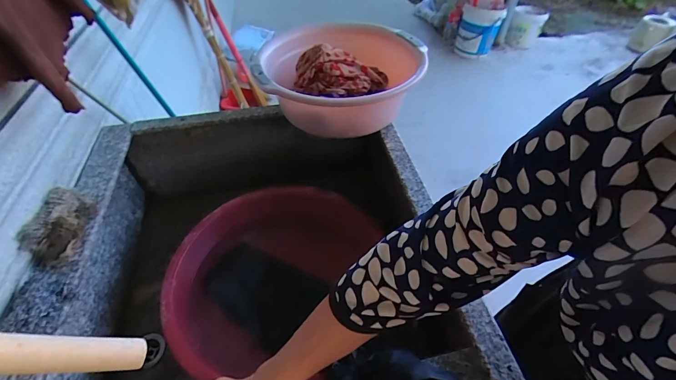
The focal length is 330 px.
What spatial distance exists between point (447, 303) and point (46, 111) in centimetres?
64.6

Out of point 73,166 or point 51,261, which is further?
point 73,166

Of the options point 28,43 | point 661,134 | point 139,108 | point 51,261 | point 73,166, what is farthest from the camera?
point 139,108

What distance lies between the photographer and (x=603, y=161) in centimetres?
17.2

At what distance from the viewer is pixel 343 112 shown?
1.809 feet

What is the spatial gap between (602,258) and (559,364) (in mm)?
274

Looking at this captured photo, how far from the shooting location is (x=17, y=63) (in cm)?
41.2

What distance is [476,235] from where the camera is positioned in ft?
0.80

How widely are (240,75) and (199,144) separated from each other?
1242 millimetres

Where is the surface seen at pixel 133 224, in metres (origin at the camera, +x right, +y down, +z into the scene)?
(-0.449, 0.076, 0.735)

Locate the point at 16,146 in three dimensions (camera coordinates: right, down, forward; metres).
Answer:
(-0.445, -0.061, 0.463)

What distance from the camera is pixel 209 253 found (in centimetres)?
60.5

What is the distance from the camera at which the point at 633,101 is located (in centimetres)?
16.5

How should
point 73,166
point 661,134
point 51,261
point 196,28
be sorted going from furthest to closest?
point 196,28
point 73,166
point 51,261
point 661,134

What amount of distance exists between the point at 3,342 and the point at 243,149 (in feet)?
1.99

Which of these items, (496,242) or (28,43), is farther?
(28,43)

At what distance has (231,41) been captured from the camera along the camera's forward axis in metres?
1.75

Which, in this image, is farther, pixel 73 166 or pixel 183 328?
pixel 73 166

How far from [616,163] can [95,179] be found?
70.1cm

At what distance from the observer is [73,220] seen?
1.608 feet

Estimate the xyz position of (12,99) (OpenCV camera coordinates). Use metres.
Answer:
(-0.459, -0.128, 0.472)

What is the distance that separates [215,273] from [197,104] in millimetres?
1152

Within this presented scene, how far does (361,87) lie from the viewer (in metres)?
0.64
